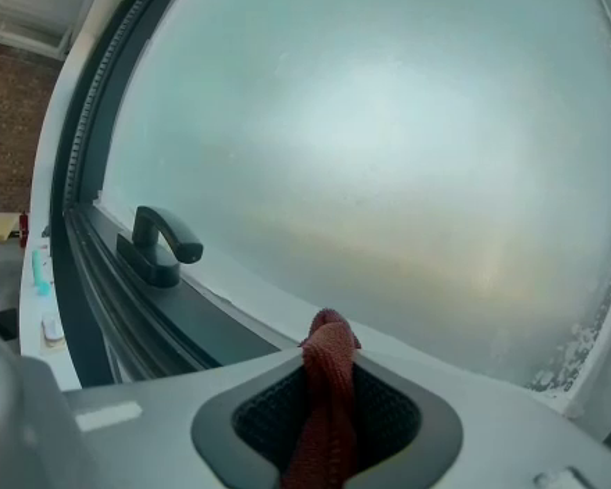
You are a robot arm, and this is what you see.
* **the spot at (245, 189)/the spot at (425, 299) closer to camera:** the spot at (425, 299)
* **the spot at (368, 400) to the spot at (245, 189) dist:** 155 mm
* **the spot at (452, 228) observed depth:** 96 mm
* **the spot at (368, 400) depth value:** 72 mm
